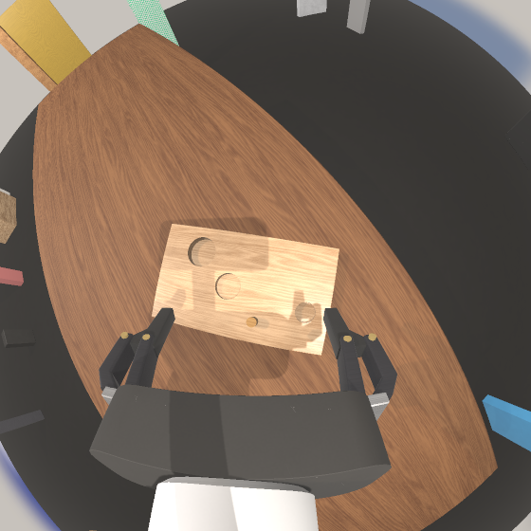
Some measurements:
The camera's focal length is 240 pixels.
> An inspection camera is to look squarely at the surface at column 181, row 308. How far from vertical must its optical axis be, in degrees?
0 deg
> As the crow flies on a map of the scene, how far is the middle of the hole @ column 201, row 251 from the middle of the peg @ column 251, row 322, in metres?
0.10 m
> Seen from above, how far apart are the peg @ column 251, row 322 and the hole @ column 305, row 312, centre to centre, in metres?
0.06 m
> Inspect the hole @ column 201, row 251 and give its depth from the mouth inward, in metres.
0.01 m
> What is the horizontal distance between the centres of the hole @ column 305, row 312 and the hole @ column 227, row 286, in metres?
0.09 m
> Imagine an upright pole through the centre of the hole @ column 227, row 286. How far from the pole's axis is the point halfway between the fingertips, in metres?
0.05 m
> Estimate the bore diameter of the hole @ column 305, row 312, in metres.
0.02 m
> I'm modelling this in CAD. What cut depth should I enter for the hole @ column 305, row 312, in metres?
0.01 m
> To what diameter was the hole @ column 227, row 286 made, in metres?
0.03 m
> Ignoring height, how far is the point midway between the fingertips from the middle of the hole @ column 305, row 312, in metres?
0.04 m
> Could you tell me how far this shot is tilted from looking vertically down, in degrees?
11 deg
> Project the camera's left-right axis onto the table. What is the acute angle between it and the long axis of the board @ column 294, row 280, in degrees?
11 deg
